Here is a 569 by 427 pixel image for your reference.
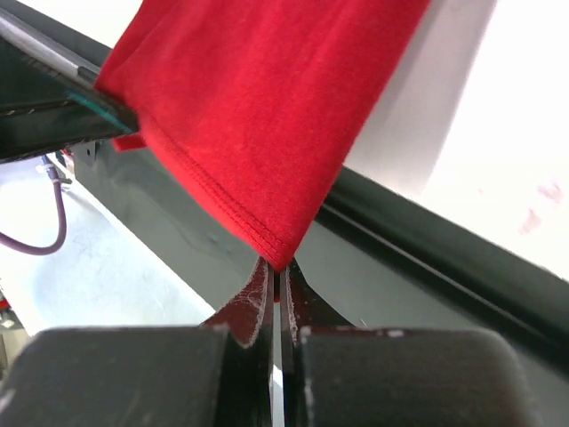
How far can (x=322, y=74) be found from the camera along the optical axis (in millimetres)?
144

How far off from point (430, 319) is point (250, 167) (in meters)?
0.111

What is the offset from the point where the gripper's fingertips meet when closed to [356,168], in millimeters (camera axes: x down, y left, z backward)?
(-43, -38, -22)

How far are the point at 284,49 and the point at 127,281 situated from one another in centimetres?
29.1

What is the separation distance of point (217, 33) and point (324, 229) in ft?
0.394

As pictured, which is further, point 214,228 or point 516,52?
point 214,228

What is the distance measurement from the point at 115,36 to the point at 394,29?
0.232 m

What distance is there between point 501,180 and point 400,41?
67mm

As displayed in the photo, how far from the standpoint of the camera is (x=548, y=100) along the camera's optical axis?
119 mm

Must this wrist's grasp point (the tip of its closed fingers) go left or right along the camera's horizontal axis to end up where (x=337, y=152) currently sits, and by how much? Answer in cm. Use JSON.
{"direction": "right", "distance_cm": 2.4}

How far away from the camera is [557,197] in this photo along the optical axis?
4.90 inches

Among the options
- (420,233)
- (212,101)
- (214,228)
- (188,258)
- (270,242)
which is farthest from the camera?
(188,258)

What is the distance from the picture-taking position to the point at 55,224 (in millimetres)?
440

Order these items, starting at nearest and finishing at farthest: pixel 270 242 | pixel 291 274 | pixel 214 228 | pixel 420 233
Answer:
1. pixel 291 274
2. pixel 270 242
3. pixel 420 233
4. pixel 214 228

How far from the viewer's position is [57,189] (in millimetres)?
396

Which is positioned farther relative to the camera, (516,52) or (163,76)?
(163,76)

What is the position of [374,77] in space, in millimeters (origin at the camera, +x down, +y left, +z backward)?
(-55, -37, -138)

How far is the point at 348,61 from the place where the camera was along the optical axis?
0.140 meters

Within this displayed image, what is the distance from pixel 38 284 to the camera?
55.1 centimetres

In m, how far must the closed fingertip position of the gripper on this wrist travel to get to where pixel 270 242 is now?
0.017

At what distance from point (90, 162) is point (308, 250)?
25.2cm

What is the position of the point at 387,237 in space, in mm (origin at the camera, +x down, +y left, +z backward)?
(12, -51, -171)

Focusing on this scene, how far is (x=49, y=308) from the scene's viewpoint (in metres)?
0.540

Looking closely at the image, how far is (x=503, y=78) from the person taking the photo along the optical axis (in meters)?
0.126

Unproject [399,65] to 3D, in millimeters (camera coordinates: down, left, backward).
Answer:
(-63, -50, -146)

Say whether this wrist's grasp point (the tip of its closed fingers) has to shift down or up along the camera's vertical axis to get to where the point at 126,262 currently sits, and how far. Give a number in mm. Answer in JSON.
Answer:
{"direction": "down", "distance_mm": 28}
